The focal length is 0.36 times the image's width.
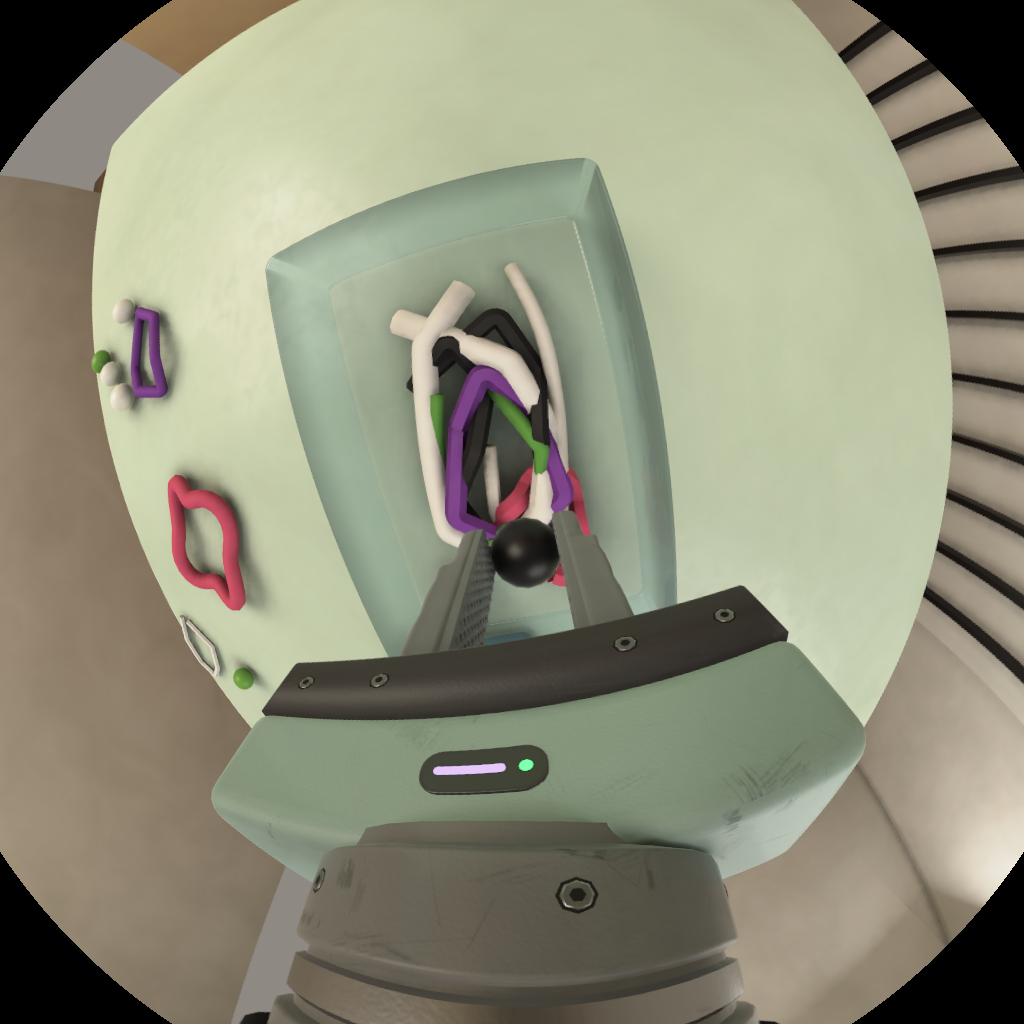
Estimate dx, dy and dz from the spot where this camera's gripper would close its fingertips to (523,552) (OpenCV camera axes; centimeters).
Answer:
(0.0, 0.3, -1.7)

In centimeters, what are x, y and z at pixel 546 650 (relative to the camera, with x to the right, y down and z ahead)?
(0.7, 2.7, 6.8)

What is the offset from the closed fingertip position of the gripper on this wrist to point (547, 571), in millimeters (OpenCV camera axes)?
(11, 13, -12)

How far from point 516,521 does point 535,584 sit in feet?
0.10

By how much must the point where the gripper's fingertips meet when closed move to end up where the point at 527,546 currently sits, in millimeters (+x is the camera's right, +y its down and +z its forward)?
(2, 0, -16)

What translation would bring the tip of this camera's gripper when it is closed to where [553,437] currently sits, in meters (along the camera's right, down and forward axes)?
(0.027, -0.074, 0.099)

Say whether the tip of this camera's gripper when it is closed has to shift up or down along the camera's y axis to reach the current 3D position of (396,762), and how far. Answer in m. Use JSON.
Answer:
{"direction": "down", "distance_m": 0.024}

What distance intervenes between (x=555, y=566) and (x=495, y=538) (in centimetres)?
3.2

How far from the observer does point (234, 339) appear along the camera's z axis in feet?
0.94

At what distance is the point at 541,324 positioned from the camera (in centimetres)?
25.2

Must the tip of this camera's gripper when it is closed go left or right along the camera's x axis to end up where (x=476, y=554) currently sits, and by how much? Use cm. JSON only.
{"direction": "left", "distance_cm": 2.0}

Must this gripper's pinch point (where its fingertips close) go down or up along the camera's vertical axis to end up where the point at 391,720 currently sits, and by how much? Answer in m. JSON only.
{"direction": "down", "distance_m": 0.023}

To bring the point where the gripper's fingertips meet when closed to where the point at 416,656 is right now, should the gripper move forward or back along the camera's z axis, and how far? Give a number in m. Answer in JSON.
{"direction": "back", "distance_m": 0.110}

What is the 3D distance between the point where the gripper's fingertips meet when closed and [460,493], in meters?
0.12

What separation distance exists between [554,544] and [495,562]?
3.0 cm

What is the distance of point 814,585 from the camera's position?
36.1cm

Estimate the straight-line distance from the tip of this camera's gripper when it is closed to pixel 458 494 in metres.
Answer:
0.12

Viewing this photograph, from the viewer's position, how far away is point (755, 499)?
327 millimetres

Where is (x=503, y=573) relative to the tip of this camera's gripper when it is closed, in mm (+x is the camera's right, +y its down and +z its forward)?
(-10, 14, -10)

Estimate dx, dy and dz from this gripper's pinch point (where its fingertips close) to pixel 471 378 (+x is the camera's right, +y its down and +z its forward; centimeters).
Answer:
(-3.5, -11.4, 7.7)
